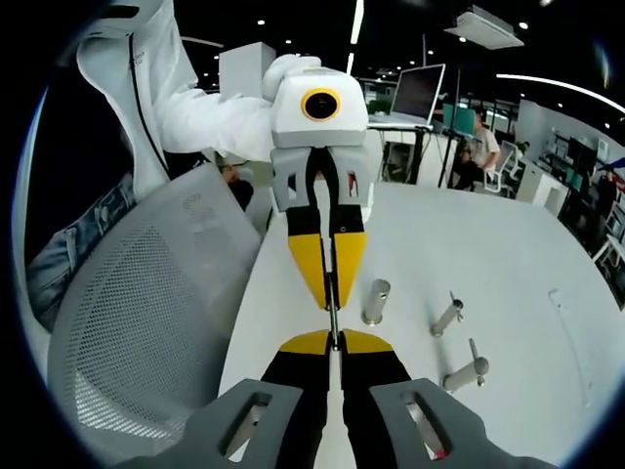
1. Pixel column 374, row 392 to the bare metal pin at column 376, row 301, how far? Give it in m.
About 0.154 m.
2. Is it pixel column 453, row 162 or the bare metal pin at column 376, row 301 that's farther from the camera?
The farther one is pixel column 453, row 162.
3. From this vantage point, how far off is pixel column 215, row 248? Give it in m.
0.280 m, roughly.
